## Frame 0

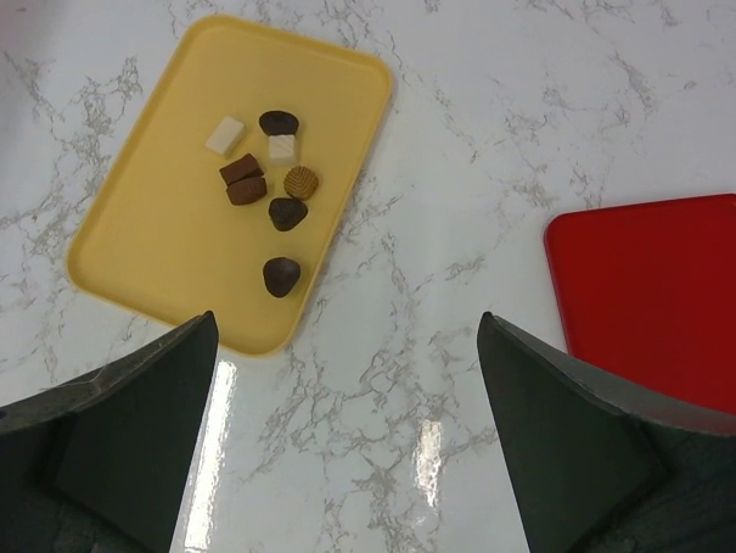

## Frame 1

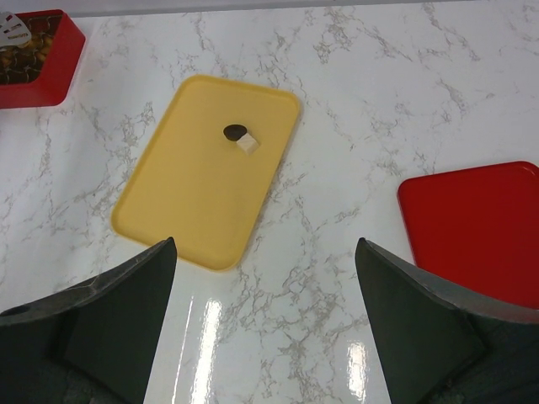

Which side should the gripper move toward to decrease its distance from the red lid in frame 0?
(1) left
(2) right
(2) right
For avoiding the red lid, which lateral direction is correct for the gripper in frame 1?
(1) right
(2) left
(2) left
